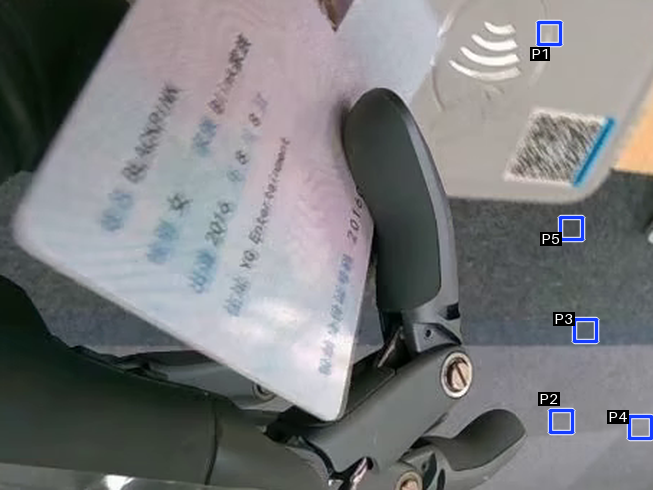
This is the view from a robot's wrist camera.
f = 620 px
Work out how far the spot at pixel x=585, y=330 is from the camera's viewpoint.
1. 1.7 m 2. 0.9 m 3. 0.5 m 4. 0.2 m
1
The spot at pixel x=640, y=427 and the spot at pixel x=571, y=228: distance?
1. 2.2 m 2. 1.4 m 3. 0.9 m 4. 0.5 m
2
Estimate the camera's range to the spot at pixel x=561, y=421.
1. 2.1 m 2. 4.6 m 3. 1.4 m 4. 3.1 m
1
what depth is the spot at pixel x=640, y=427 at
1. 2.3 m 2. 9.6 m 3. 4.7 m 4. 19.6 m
1
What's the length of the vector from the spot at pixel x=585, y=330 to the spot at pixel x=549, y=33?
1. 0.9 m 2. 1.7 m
2
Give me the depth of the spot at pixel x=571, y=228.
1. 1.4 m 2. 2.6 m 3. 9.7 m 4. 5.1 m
1
